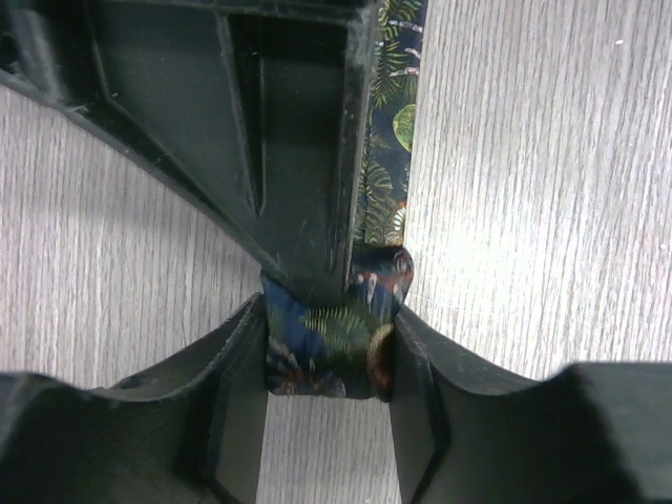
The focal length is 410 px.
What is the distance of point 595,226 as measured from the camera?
15.0 cm

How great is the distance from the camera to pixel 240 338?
99 mm

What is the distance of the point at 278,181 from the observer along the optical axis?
9.0cm

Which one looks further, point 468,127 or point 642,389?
point 468,127

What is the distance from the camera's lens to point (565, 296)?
15.2cm

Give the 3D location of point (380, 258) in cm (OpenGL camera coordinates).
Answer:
(1.3, -0.1, -12.0)

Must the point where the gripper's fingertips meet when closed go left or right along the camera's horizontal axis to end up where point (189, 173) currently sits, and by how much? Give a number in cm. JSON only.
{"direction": "left", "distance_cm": 3.1}

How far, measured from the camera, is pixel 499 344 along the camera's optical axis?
154mm

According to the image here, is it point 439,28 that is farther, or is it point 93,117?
point 439,28

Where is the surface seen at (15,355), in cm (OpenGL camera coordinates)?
(-12.7, -4.0, -16.1)

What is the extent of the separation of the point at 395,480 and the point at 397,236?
3.88 inches

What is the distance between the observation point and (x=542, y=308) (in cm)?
15.2

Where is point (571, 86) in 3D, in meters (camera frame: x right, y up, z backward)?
(0.085, 0.061, -0.148)

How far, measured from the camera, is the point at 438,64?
0.491 ft

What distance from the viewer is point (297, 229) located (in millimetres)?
99

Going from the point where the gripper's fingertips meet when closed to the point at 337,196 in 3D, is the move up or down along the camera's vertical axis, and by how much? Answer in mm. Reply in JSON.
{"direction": "up", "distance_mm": 31}

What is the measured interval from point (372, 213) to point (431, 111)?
0.055m

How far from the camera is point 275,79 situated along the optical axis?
0.075 m

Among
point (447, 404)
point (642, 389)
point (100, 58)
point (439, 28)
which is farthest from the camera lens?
point (439, 28)

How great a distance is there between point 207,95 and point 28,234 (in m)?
0.124

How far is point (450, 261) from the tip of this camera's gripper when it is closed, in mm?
48

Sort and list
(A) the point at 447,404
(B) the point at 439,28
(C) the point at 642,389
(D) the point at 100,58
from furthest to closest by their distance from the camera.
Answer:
(B) the point at 439,28, (D) the point at 100,58, (A) the point at 447,404, (C) the point at 642,389

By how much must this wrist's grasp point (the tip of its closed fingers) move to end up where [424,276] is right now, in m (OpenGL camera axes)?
(0.036, 0.010, -0.004)

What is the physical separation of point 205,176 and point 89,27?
0.114 ft

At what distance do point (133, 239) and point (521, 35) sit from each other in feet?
0.535

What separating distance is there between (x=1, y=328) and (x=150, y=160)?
0.414 ft

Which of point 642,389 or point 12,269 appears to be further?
point 12,269
